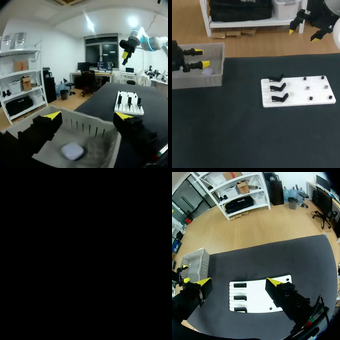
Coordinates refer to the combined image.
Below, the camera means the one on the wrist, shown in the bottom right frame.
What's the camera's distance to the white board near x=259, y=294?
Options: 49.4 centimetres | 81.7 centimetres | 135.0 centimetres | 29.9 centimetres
29.9 centimetres
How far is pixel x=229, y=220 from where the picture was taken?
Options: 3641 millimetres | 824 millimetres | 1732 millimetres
1732 millimetres
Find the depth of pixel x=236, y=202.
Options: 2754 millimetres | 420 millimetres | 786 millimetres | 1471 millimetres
1471 millimetres
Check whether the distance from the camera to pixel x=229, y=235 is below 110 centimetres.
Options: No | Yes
No
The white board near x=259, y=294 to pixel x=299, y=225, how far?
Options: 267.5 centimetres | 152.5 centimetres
152.5 centimetres
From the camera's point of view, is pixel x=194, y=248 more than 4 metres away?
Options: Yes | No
No
